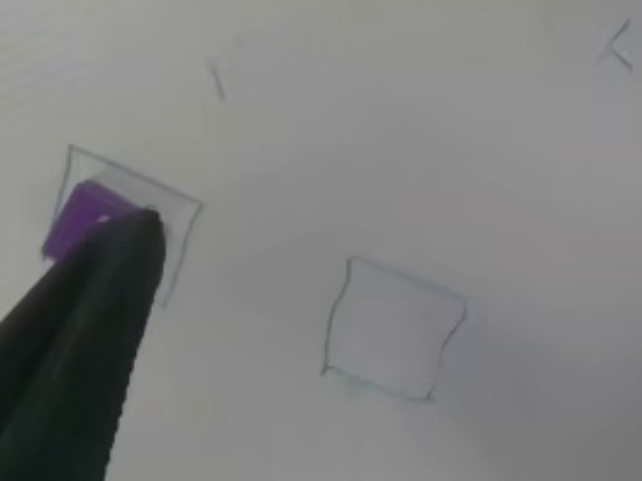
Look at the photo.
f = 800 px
The distance between the lens and the empty square is 31.6 cm.
Side to side, the width of the empty square is about 4.7 cm.
